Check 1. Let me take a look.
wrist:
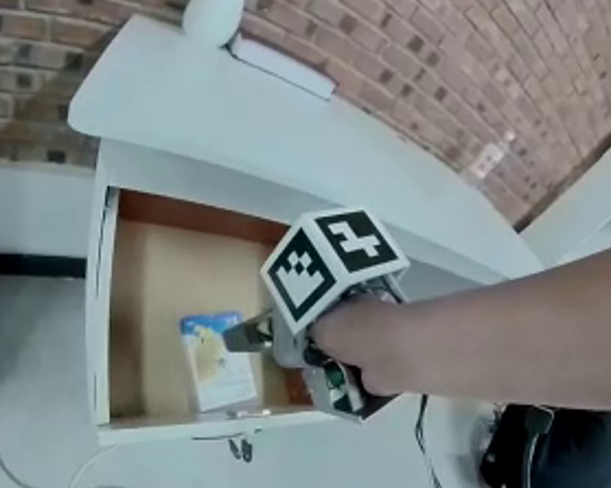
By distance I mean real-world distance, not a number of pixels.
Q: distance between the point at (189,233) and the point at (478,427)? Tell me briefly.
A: Roughly 1791mm in a straight line.
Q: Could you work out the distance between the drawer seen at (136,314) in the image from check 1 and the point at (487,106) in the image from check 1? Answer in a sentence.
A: I'd say 1319mm.
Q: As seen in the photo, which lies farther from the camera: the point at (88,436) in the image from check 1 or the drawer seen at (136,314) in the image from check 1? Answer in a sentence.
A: The point at (88,436) in the image from check 1 is the farther one.
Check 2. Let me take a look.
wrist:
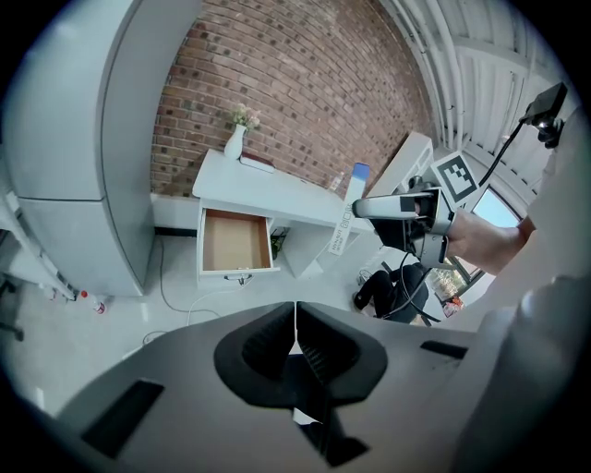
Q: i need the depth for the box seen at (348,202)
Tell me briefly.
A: 178mm, roughly.
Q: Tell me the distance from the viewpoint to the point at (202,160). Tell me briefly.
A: Approximately 813mm.
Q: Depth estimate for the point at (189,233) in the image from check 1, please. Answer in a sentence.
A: It's 547mm away.
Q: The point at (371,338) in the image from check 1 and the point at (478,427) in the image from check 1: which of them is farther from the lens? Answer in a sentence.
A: The point at (478,427) in the image from check 1 is the more distant one.
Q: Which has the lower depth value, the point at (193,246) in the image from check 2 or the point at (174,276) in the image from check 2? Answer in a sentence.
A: That's the point at (174,276) in the image from check 2.
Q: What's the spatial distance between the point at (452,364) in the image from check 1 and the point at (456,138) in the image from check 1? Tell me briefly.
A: 1246mm or so.
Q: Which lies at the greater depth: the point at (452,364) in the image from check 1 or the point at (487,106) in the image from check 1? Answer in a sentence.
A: The point at (487,106) in the image from check 1, it's more distant.
